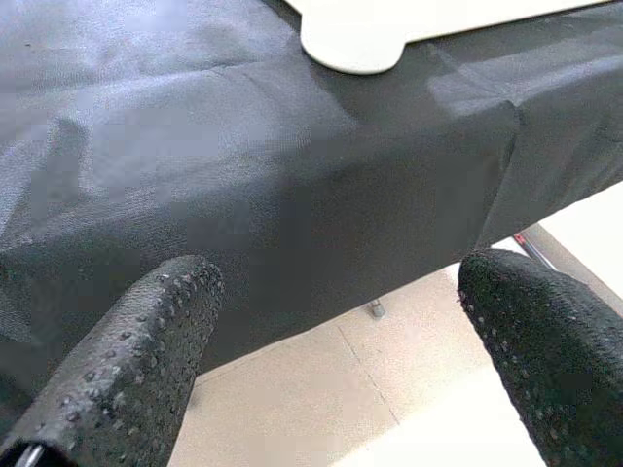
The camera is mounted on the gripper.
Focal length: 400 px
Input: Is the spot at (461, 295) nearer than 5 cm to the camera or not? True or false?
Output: false
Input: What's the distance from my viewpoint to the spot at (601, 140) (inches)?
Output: 12
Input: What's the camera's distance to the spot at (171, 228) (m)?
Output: 0.17
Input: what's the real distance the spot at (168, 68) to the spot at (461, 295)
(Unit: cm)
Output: 20
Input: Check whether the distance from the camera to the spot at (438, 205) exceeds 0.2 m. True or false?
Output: true
